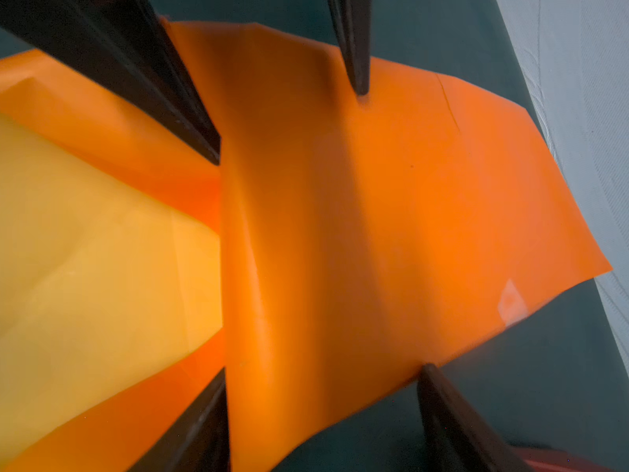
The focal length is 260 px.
Looking through the camera, the point at (540, 269) is about 141 millimetres away.
The range from the camera to the point at (86, 312) is 120 millimetres.
Of the point at (303, 249) and the point at (5, 184), the more distant from the viewpoint is the point at (5, 184).
The distance from the camera to the point at (362, 150) is 112 millimetres.
In camera coordinates, the point at (423, 118) has a depth of 131 millimetres.
The z-distance from the camera to the point at (481, 39) is 378 millimetres.
